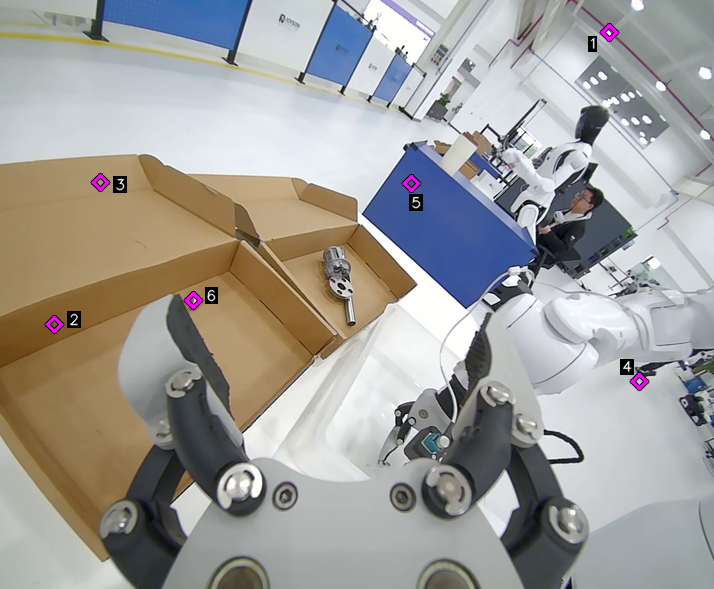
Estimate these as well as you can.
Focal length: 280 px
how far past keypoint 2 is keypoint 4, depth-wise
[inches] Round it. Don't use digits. One hundred fifty-two inches.
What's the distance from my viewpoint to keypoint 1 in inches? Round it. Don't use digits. Two hundred twenty-two inches.
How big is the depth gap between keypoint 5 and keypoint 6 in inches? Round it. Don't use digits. Twenty-eight inches.
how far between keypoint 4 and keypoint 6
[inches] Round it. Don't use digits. Two hundred thirty-six inches.
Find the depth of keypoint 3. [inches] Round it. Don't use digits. Fourteen inches.
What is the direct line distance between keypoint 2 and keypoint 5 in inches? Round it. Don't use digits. Forty-two inches.
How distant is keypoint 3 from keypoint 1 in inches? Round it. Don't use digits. Three hundred eighty-one inches.
